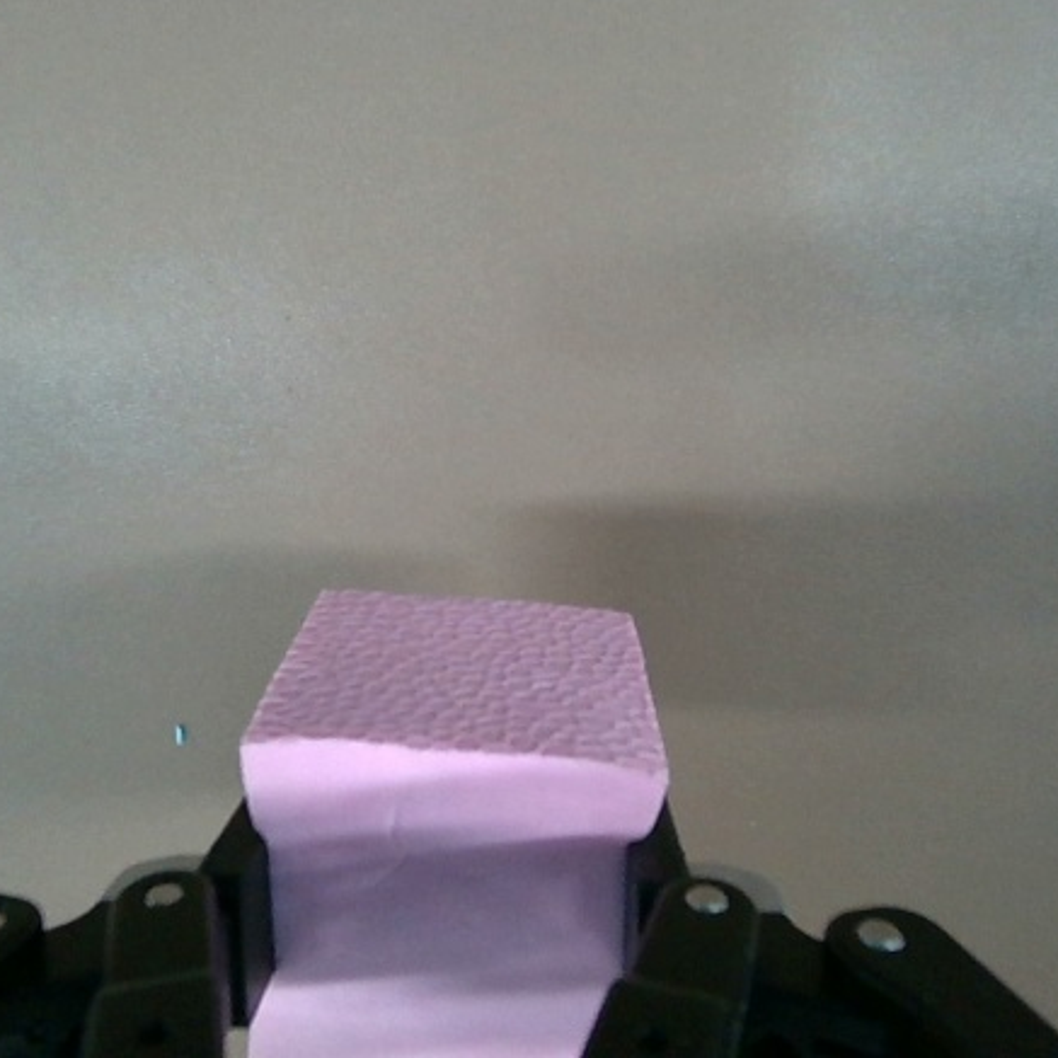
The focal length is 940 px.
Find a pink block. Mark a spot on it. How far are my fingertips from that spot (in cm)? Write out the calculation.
Where the fingertips would meet: pixel (459, 842), depth ≈ 16.4 cm
Pink block: pixel (453, 761), depth ≈ 12.8 cm
Ahead = object depth - fingertip depth = 12.8 - 16.4 = -3.6 cm
Right of the fingertips ≈ 0.2 cm
Down from the fingertips ≈ -2.5 cm
Distance = sqrt(ahead^2 + right^2 + down^2) = sqrt((-3.6)^2 + 0.2^2 + (-2.5)^2) = 4.4 cm
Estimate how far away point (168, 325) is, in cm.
26.4
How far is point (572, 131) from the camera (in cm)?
25.2
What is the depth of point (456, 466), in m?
0.269
